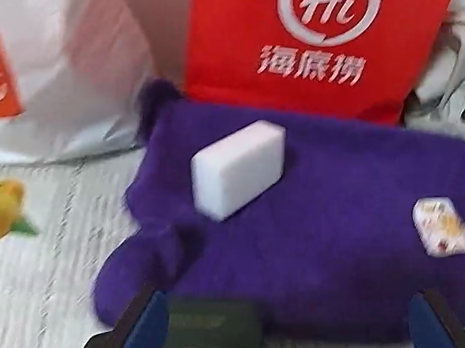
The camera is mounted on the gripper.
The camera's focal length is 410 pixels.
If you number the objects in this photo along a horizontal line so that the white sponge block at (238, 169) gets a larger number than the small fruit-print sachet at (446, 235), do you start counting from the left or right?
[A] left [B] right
B
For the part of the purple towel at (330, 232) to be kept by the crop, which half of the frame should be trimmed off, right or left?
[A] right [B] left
B
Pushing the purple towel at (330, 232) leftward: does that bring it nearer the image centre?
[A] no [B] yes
B
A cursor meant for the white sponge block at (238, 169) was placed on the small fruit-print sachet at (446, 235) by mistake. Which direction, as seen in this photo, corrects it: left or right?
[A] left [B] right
A
